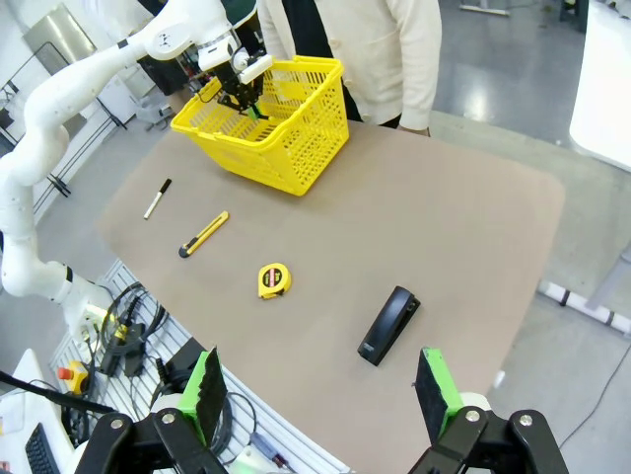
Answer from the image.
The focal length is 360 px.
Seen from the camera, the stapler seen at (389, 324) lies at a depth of 48.7 cm.
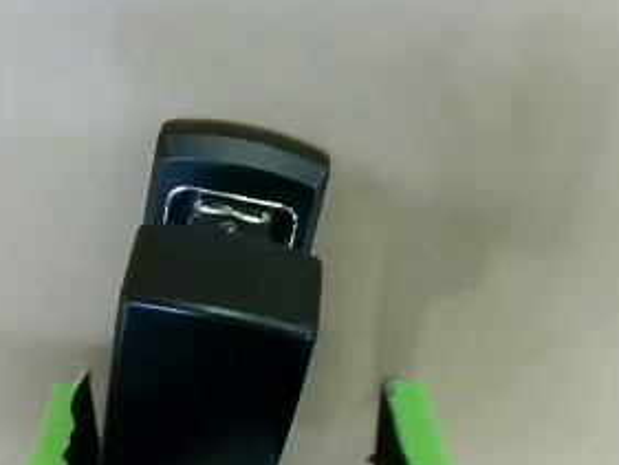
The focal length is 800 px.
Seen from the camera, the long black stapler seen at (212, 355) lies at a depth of 10.2 cm.
